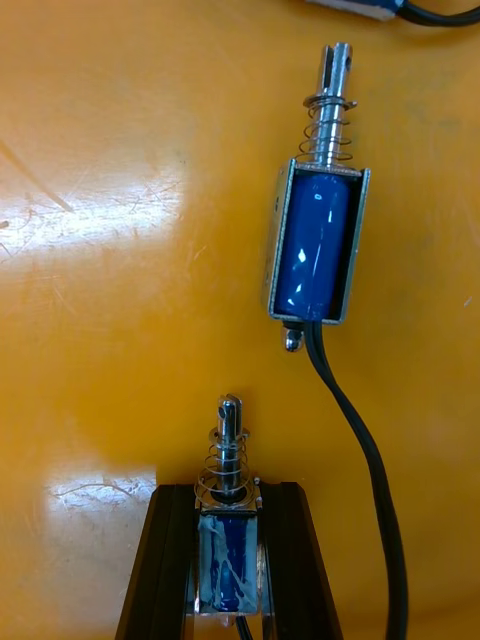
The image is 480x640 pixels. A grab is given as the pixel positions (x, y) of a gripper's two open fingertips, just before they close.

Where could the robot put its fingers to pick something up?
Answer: [[216, 300], [394, 281]]

